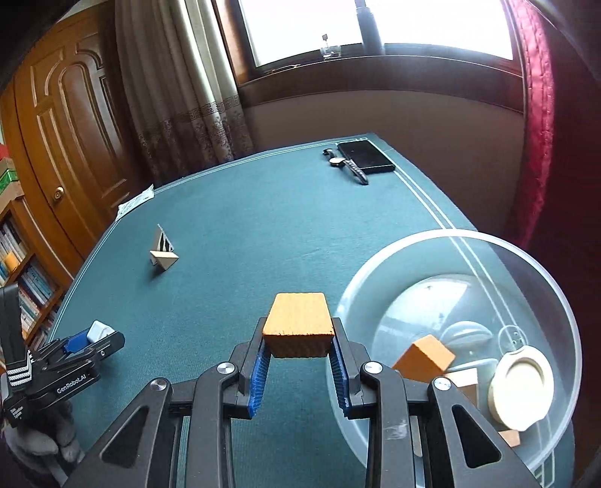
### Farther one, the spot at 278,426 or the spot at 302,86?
spot at 302,86

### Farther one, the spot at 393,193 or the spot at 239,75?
spot at 239,75

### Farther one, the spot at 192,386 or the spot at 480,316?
spot at 480,316

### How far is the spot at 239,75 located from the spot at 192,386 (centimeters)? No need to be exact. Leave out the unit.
106

